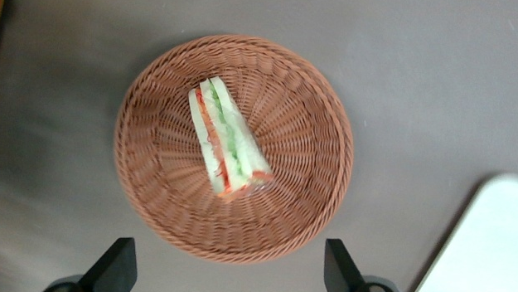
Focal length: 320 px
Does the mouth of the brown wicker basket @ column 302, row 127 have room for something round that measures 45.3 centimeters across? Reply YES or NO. NO
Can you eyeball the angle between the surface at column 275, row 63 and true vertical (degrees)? 29
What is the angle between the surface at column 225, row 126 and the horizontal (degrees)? 50
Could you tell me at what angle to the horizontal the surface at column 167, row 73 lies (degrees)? 62
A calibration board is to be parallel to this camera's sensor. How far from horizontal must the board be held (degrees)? 17
